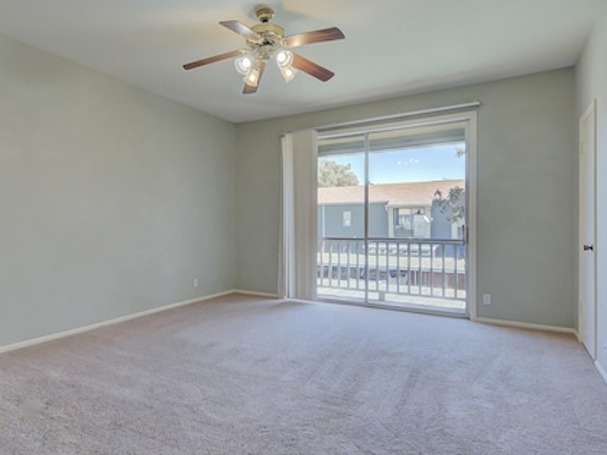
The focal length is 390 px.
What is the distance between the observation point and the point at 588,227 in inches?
141

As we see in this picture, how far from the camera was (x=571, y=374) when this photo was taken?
10.2ft

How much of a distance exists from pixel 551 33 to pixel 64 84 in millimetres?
4342

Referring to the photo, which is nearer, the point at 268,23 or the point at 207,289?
the point at 268,23

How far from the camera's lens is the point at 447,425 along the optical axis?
2287 mm

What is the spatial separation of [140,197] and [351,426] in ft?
11.1

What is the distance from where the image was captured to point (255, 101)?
16.2 ft

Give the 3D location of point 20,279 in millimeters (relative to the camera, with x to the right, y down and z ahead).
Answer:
(-2505, 460, 3192)

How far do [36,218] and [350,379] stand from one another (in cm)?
303

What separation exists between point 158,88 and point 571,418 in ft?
15.2

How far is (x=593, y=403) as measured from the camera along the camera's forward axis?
8.66 ft

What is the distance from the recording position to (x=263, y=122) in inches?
227

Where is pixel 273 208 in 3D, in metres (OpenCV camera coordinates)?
(-0.47, -0.28, 5.71)

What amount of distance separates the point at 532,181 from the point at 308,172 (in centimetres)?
256

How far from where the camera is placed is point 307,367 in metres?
3.07

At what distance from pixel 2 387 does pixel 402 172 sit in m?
4.59

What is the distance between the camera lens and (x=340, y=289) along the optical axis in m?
5.96

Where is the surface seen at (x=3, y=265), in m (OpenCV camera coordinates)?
(-2.56, 0.32, 3.06)

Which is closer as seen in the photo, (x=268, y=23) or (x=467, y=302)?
(x=268, y=23)

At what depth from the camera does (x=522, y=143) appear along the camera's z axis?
4.40m

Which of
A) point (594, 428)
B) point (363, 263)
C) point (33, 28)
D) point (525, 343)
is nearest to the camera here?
point (594, 428)

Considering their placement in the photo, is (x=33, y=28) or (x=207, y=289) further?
(x=207, y=289)

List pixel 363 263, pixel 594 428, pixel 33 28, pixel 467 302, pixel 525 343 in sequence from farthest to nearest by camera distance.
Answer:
pixel 363 263 > pixel 467 302 > pixel 525 343 > pixel 33 28 > pixel 594 428
